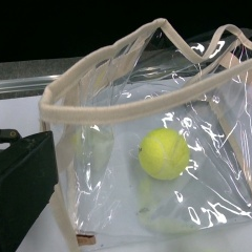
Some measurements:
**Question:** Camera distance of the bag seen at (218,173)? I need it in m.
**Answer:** 0.329 m

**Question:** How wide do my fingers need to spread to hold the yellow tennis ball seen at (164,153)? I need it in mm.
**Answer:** 64 mm

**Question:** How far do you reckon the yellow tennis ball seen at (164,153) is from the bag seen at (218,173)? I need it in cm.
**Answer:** 10.5 cm

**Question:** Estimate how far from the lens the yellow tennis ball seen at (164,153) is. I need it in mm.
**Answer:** 274 mm

